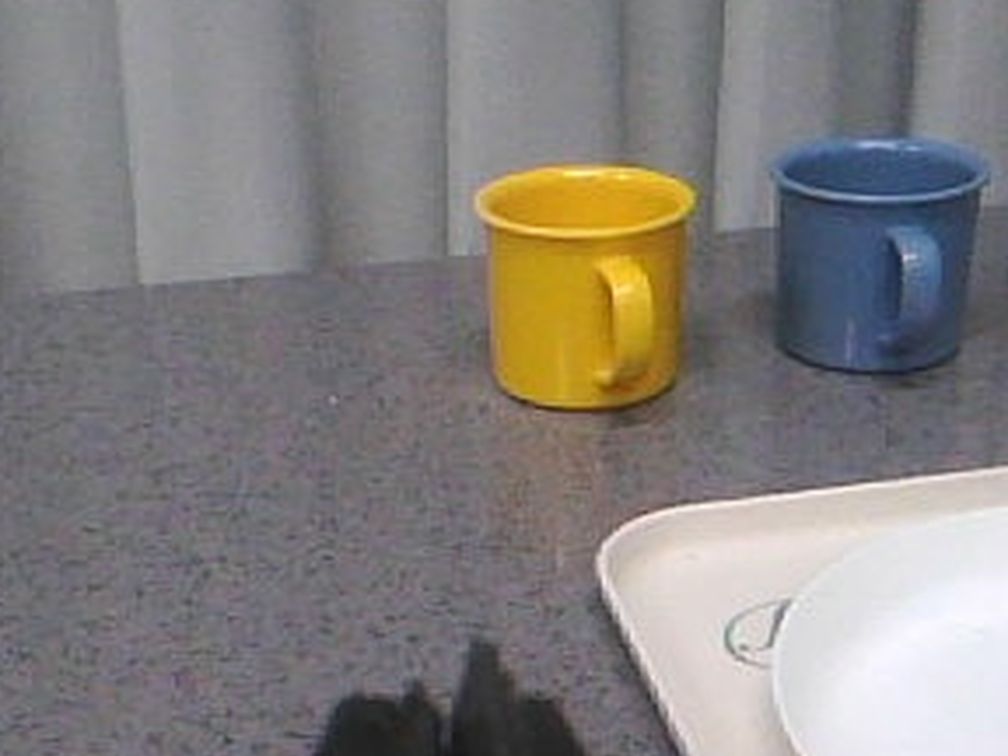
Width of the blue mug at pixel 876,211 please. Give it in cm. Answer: My estimate is 6.6 cm.
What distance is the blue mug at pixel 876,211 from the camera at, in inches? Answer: It's roughly 22.9 in from the lens.
